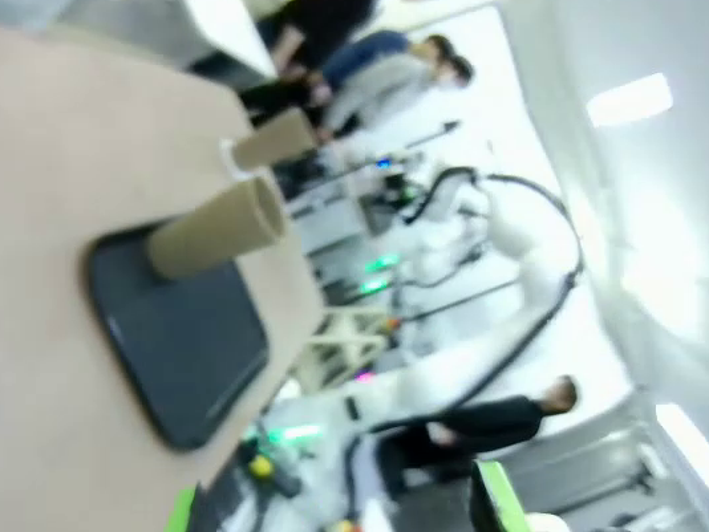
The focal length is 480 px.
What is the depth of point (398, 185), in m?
1.100
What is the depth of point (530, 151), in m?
3.720
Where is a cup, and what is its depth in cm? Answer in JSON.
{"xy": [243, 219], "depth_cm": 51.7}
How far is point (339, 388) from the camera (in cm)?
106.0
